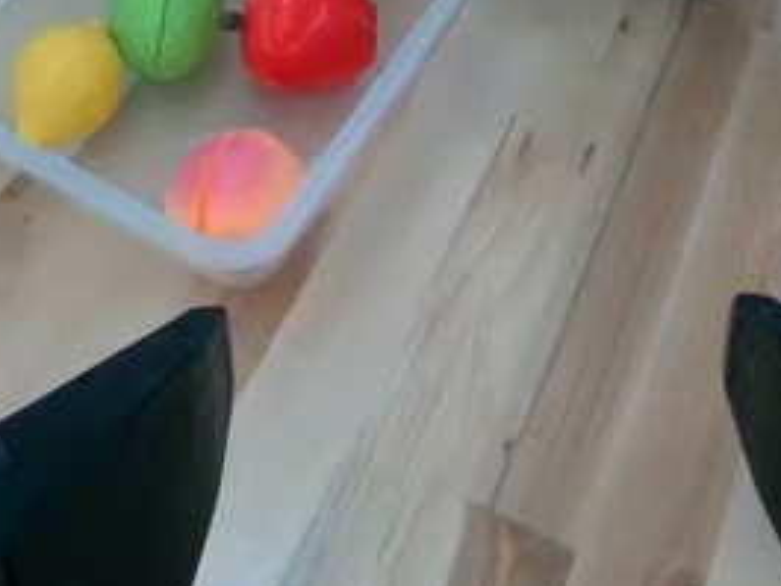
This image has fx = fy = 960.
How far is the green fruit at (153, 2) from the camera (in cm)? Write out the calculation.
Physical span ≈ 4.5 cm
Edges: (113, 2), (222, 2)
Apparent span = 222 - 113 = 109 px
Distance from the camera = focal length * physical span / apparent span = 960 * 4.5 / 109 = 39.6 cm
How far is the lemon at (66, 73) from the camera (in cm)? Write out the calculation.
Physical span ≈ 4.7 cm
Edges: (66, 27), (66, 142)
Apparent span = 142 - 27 = 115 px
Distance from the camera = focal length * physical span / apparent span = 960 * 4.7 / 115 = 39.2 cm
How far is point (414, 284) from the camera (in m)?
0.381
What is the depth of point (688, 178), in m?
0.411
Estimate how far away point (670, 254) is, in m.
0.391
